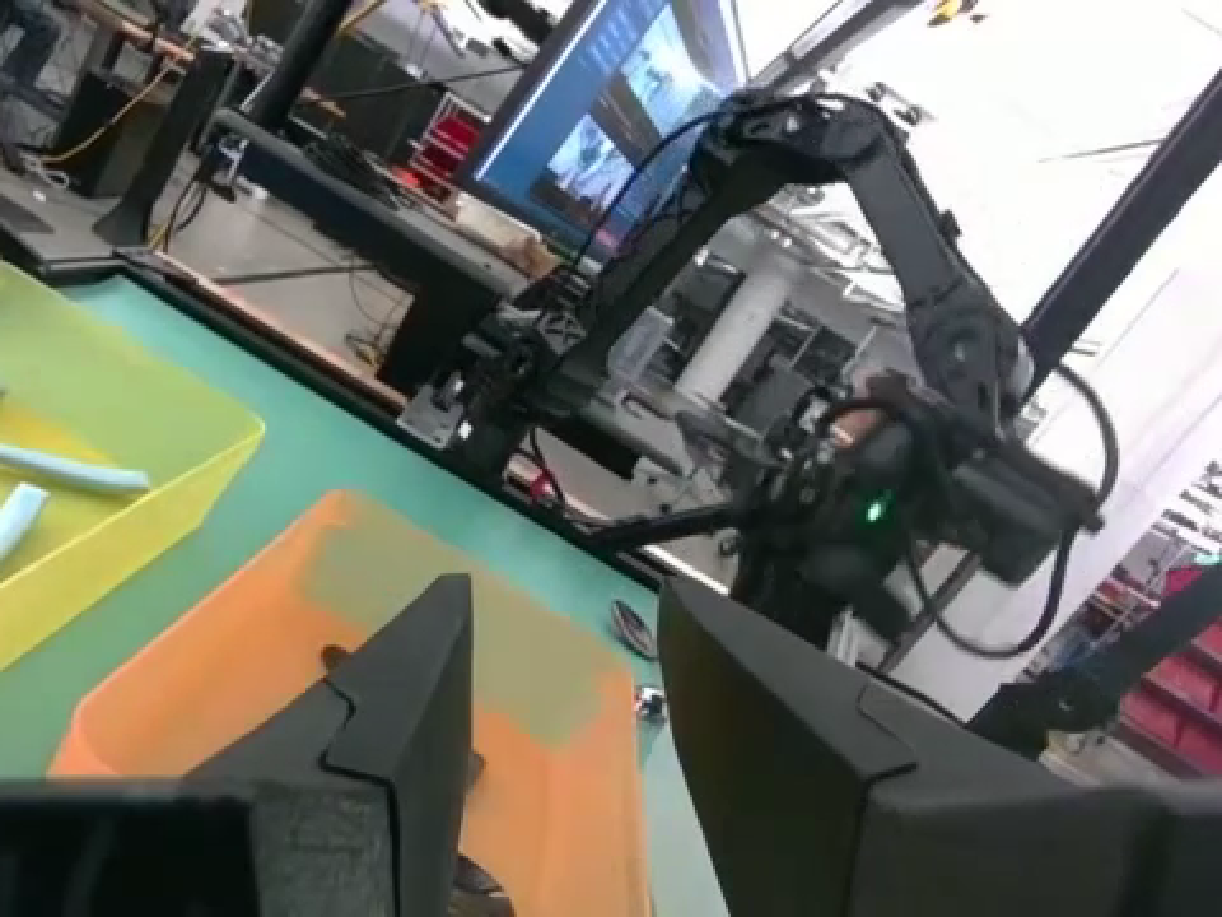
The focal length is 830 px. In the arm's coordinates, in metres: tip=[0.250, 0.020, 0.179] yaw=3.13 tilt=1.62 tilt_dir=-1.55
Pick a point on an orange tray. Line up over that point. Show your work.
Orange tray: at (311, 635)
Going straight down, the gripper lands: below the picture
Error right in the picture ≈ -0.010 m
Error up in the picture ≈ 0.290 m
Picture right, in the arm's axes = (cos(yaw), sin(yaw)) = (cos(3.13), sin(3.13)) = (-1.000, 0.012)
Picture up, in the arm's axes = (-sin(yaw), cos(yaw)) = (-0.012, -1.000)
Move = error right × picture right + error up × picture up = -0.010 × (-1.000, 0.012) + 0.290 × (-0.012, -1.000) = (0.007, -0.290) m
Goal = tip + move = (0.250, 0.020) + (0.007, -0.290) = (0.257, -0.270) m
Length of the move = √(0.007² + (-0.290)²) = 0.290 m
Already lined up (within 0.02 m)? 0.290 ≥ 0.02, so no
